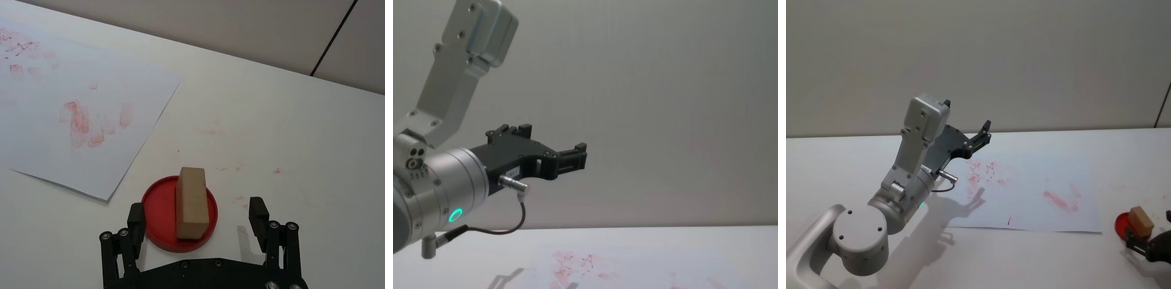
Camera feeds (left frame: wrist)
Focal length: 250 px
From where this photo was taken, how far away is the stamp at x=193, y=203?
186 millimetres

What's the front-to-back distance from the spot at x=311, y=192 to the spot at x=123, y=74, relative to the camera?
61 millimetres

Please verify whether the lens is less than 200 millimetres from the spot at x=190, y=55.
No

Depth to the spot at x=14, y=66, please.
295 millimetres

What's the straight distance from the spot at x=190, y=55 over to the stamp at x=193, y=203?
246 millimetres

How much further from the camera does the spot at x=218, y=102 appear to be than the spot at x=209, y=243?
100 millimetres

